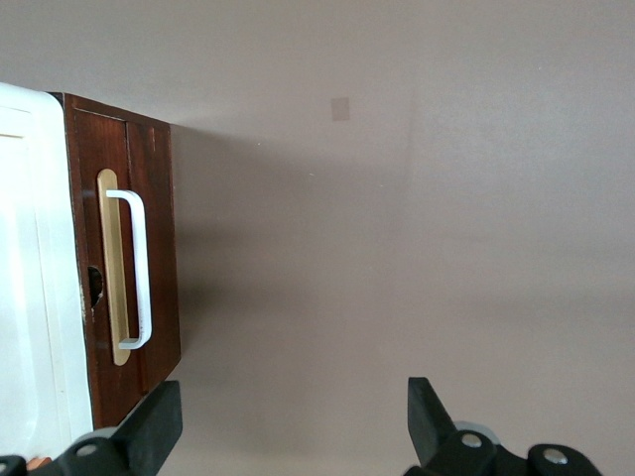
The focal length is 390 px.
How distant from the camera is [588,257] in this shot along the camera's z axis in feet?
1.757

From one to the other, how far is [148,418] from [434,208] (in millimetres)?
473

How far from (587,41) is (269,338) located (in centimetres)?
58.0

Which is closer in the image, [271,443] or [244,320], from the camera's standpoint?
[244,320]

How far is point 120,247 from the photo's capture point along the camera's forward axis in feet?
1.305

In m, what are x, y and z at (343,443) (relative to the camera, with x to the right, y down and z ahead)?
(0.037, 0.318, 0.609)

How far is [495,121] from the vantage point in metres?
0.503

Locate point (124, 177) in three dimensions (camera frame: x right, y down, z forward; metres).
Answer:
(-0.212, -0.072, 0.415)

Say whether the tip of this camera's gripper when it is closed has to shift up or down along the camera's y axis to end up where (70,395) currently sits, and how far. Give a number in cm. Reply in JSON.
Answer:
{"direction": "down", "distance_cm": 8.3}

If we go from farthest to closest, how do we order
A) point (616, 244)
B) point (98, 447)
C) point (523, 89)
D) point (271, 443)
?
point (271, 443)
point (616, 244)
point (523, 89)
point (98, 447)

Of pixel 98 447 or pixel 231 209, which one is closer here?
pixel 98 447

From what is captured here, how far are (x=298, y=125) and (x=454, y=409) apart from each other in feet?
1.582

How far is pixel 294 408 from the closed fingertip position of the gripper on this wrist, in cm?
48.2

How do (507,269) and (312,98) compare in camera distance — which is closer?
(312,98)

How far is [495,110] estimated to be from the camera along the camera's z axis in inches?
19.71

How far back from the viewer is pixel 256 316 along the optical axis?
57.0 cm

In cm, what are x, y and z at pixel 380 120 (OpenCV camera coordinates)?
(7.9, -16.3, 50.8)

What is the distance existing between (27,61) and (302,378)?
580 mm

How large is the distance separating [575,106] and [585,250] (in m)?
0.195

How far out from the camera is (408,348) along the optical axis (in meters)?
0.572

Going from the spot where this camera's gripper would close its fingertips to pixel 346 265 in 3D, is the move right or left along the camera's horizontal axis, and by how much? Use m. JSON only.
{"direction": "right", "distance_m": 0.050}

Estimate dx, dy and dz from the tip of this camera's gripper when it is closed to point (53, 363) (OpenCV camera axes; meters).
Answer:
(-0.210, 0.047, 0.155)

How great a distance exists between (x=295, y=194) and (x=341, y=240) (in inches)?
3.58

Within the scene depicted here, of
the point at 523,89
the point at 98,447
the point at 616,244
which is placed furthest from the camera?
the point at 616,244

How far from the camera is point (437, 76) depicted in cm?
49.5

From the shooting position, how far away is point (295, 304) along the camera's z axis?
0.565 meters

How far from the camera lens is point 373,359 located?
1.895ft
